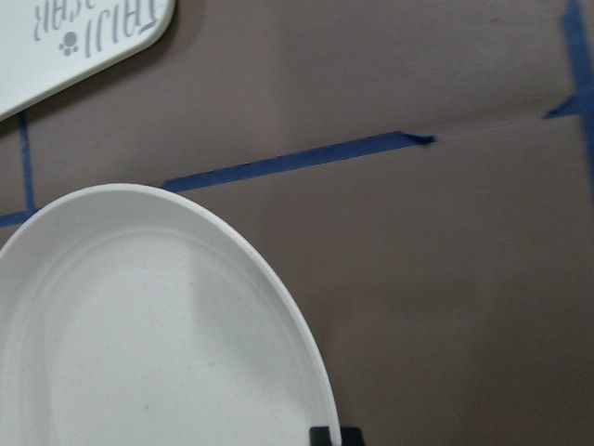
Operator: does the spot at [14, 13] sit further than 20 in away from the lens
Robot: no
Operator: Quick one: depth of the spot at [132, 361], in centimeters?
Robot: 20.6 cm
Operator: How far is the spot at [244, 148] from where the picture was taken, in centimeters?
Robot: 28.2 cm
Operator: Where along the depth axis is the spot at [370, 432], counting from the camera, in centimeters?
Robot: 24.5 cm
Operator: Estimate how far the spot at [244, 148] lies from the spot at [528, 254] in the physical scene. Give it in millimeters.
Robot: 178 mm
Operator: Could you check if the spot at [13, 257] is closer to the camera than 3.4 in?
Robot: no
